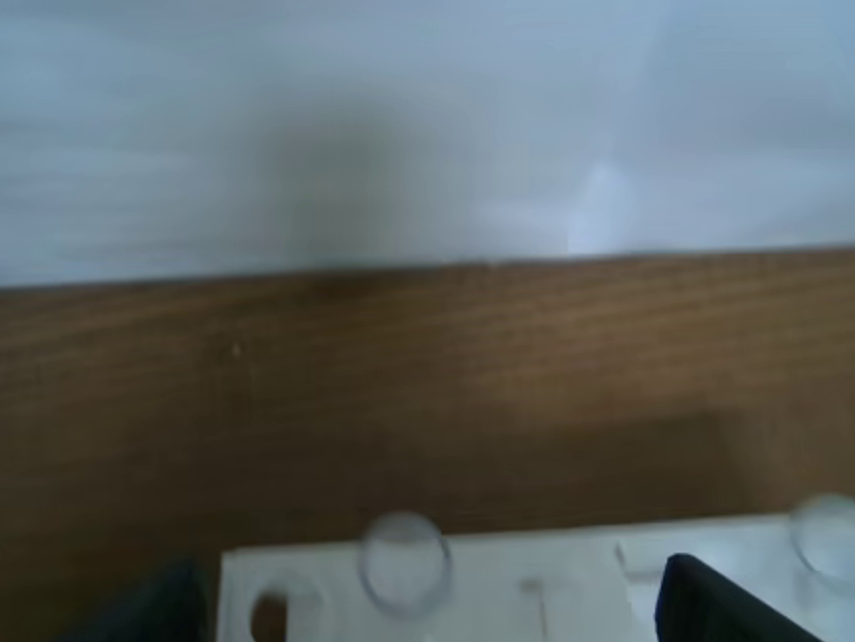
**Compared with the jaws, is the rack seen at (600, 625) on the left or the right? Reply in plain English.**
To bring the tool in line with the rack, nudge it right.

**distance from camera to the rack, in millimetres? Reply in plain English.**
In camera coordinates, the rack has a depth of 147mm.

**In this picture, how far from the camera is the upright tube, in millimetres? Reply in plain English.**
The upright tube appears at a camera distance of 152mm.

**Give the horizontal offset in the image from the fingertips to the upright tube. Answer in millimetres. Reply in plain English.**
I need to move sideways to line up with the upright tube, and the move is 8mm left.

